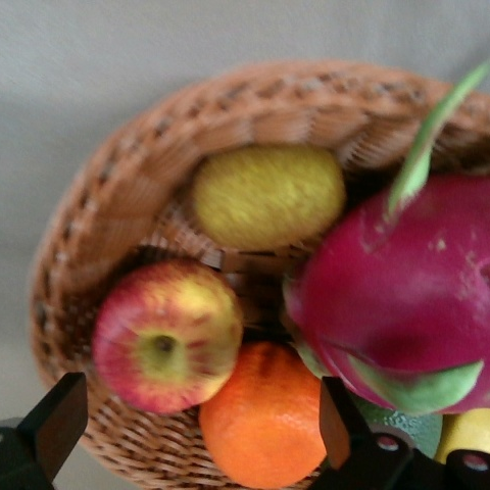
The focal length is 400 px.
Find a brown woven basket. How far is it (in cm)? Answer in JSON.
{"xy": [121, 216], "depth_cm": 17.9}
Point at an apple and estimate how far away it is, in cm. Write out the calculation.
Pixel: (169, 324)
Endpoints: (97, 319), (238, 350)
Span in the image = √((238 − 97)² + (350 − 319)²) = 144 px
Actual span ≈ 6.4 cm
Distance from the camera = focal length × actual span / span in the image = 400 × 6.4 / 144 = 17.8 cm
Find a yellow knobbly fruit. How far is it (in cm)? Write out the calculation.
Pixel: (262, 198)
Endpoints: (192, 202), (345, 191)
Span in the image = √((345 − 192)² + (202 − 191)²) = 153 px
Actual span ≈ 6.5 cm
Distance from the camera = focal length × actual span / span in the image = 400 × 6.5 / 153 = 17.0 cm
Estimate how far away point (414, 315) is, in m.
0.136
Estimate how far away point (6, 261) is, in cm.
23.5
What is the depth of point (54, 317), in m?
0.174
